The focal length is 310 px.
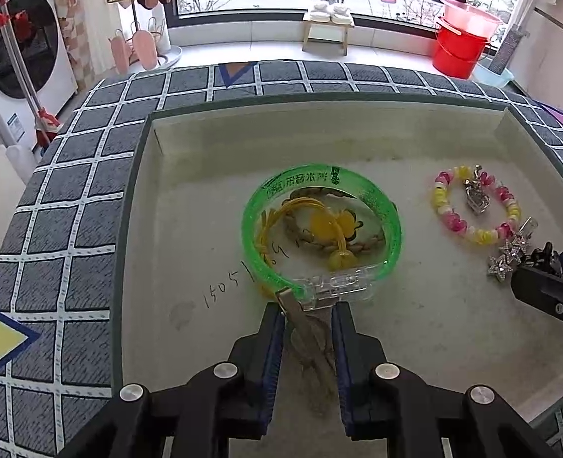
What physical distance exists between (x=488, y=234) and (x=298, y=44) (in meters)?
1.782

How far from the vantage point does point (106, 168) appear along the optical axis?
19.1 cm

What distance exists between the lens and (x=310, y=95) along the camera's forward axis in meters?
0.185

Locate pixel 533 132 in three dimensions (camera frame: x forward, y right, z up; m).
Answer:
(0.183, 0.205, 0.081)

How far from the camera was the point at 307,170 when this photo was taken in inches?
6.15

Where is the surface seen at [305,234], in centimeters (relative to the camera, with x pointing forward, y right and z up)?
(15.0, 1.2, -0.3)

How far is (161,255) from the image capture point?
15.2cm

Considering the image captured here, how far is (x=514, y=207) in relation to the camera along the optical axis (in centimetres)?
16.4

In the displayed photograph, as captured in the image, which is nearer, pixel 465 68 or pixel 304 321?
pixel 304 321

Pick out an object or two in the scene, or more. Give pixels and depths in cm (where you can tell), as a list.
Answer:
- stool [325,28]: 143.0 cm
- shallow cream tray [185,210]: 16.8 cm
- bronze hair clip [311,340]: 11.5 cm
- green bangle [251,234]
- washing machine [19,39]
- red bucket [461,39]: 125.8 cm

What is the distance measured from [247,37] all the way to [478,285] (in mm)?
1865

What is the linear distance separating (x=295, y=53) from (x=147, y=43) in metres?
0.783

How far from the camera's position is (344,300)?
0.429 feet

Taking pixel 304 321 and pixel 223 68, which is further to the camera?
pixel 223 68

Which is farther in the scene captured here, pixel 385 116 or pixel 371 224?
pixel 385 116

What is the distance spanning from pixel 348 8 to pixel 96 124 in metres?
1.761

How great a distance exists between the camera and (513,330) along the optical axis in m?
0.125

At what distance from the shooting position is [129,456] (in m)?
0.047
